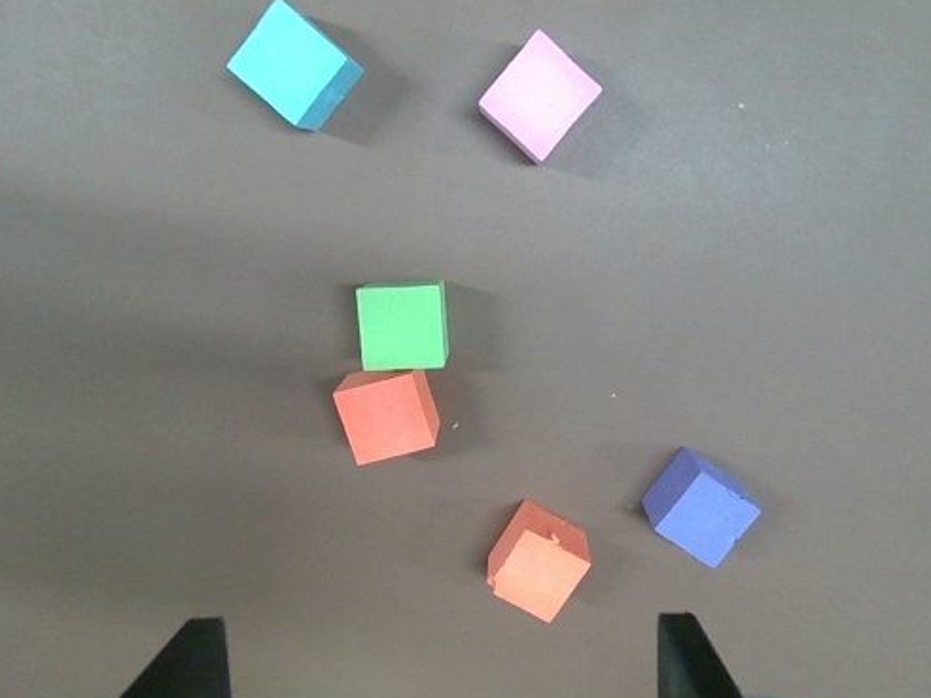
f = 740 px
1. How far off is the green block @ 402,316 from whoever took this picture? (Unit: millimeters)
524
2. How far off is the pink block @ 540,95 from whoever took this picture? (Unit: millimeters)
486
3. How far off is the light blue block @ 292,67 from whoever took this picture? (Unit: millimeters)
488
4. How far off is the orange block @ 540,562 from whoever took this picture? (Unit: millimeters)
565
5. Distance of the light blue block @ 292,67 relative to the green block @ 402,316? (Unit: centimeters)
18
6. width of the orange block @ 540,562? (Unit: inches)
3
